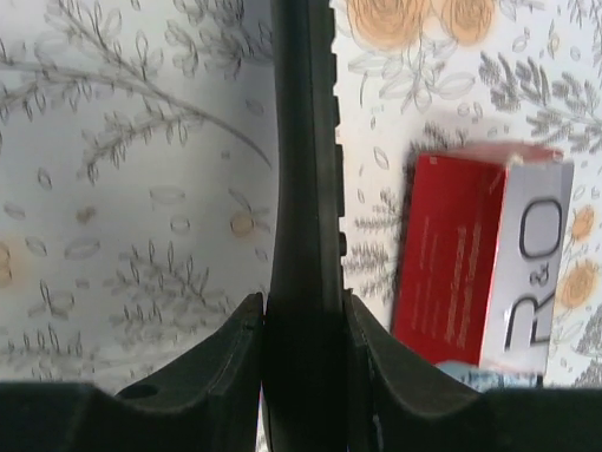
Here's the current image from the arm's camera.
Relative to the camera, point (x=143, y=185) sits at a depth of 153 millimeters.
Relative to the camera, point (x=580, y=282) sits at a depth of 271 millimeters.
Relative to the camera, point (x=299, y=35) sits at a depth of 109 millimeters.
